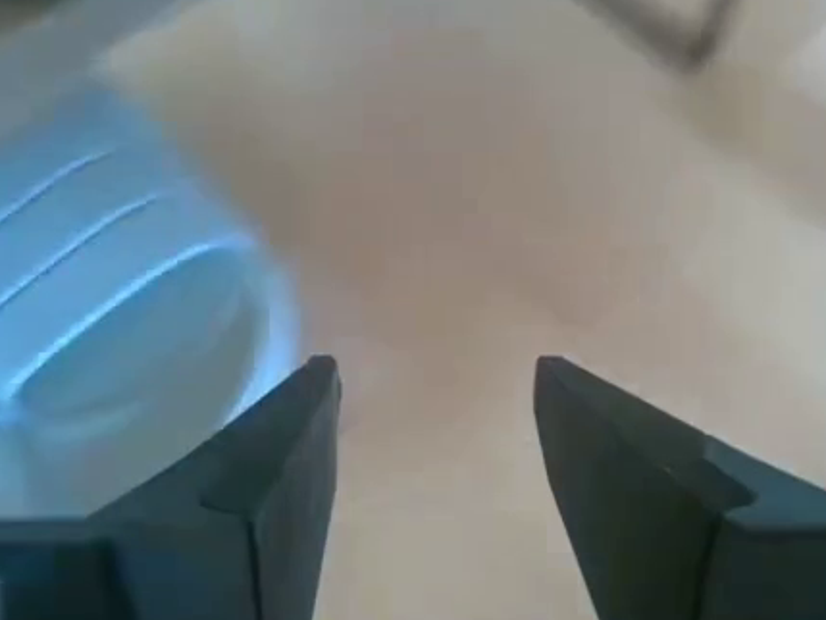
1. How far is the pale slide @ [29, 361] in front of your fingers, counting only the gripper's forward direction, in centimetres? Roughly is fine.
8 cm forward.
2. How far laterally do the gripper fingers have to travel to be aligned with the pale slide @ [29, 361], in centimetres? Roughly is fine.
12 cm left, approximately.
